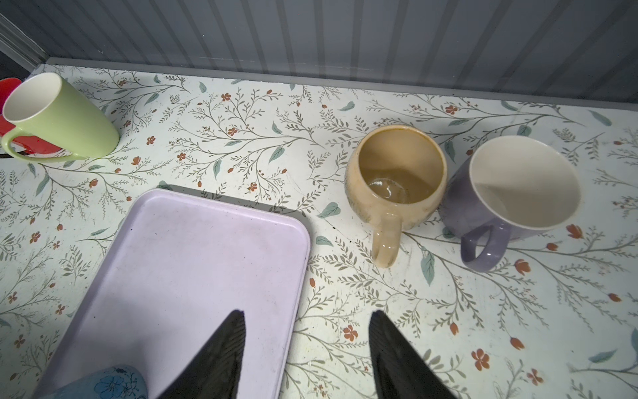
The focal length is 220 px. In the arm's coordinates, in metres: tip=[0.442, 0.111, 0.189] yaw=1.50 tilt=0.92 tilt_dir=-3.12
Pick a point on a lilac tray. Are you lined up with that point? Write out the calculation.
Lilac tray: at (200, 258)
Where the gripper would land if lowered straight down: (323, 314)
Gap right in the image ≈ -0.159 m
Gap up in the image ≈ 0.063 m
Image right, in the arm's axes = (cos(yaw), sin(yaw)) = (cos(1.50), sin(1.50)) = (0.071, 0.997)
Image up, in the arm's axes = (-sin(yaw), cos(yaw)) = (-0.997, 0.071)
Move = gap right × image right + gap up × image up = -0.159 × (0.071, 0.997) + 0.063 × (-0.997, 0.071) = (-0.074, -0.154) m
Goal = tip + move = (0.442, 0.111) + (-0.074, -0.154) = (0.368, -0.043) m
Length of the move = √((-0.074)² + (-0.154)²) = 0.171 m
Lined up (within 0.02 m)? 0.171 ≥ 0.02, so no
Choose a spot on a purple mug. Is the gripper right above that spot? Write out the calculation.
Purple mug: at (512, 194)
Where the gripper would land if lowered straight down: (323, 314)
Gap right in the image ≈ 0.222 m
Gap up in the image ≈ 0.113 m
Image right, in the arm's axes = (cos(yaw), sin(yaw)) = (cos(1.50), sin(1.50)) = (0.071, 0.997)
Image up, in the arm's axes = (-sin(yaw), cos(yaw)) = (-0.997, 0.071)
Move = gap right × image right + gap up × image up = 0.222 × (0.071, 0.997) + 0.113 × (-0.997, 0.071) = (-0.097, 0.229) m
Goal = tip + move = (0.442, 0.111) + (-0.097, 0.229) = (0.345, 0.340) m
Length of the move = √((-0.097)² + 0.229²) = 0.249 m
Lined up (within 0.02 m)? 0.249 ≥ 0.02, so no
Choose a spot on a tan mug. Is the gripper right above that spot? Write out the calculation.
Tan mug: at (397, 165)
Where the gripper would land if lowered straight down: (323, 314)
Gap right in the image ≈ 0.097 m
Gap up in the image ≈ 0.152 m
Image right, in the arm's axes = (cos(yaw), sin(yaw)) = (cos(1.50), sin(1.50)) = (0.071, 0.997)
Image up, in the arm's axes = (-sin(yaw), cos(yaw)) = (-0.997, 0.071)
Move = gap right × image right + gap up × image up = 0.097 × (0.071, 0.997) + 0.152 × (-0.997, 0.071) = (-0.145, 0.108) m
Goal = tip + move = (0.442, 0.111) + (-0.145, 0.108) = (0.297, 0.219) m
Length of the move = √((-0.145)² + 0.108²) = 0.181 m
Lined up (within 0.02 m)? 0.181 ≥ 0.02, so no
